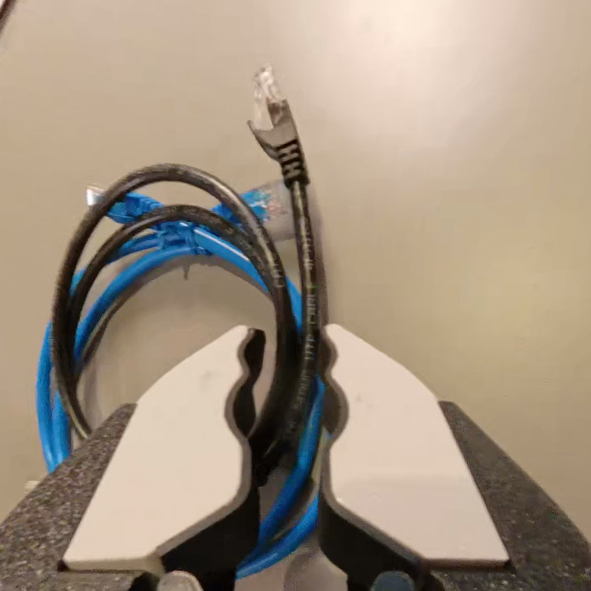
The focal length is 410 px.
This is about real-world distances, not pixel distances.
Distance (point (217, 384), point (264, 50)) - 0.160 meters.
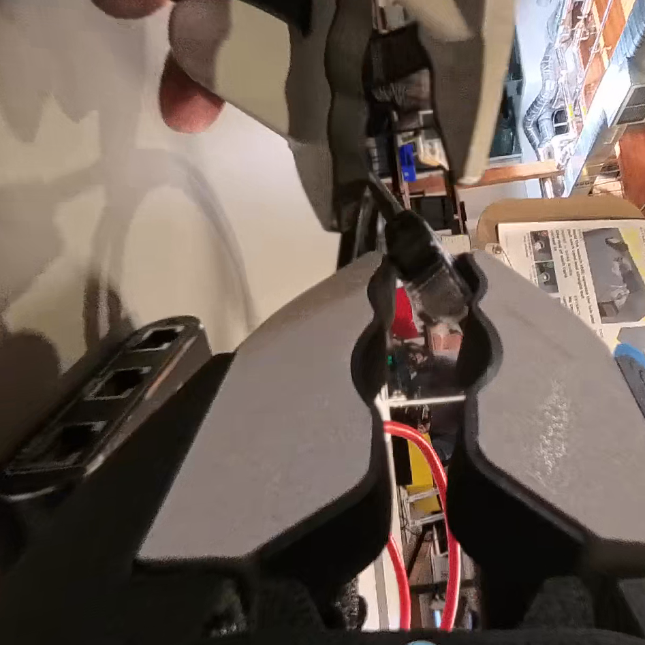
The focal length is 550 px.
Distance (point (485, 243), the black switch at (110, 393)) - 0.567 meters.
